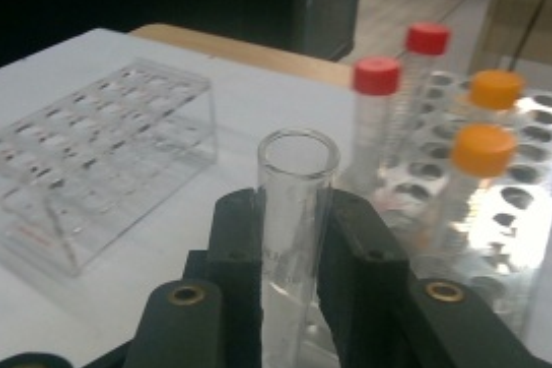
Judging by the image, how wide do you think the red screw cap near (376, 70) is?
approximately 1.9 cm

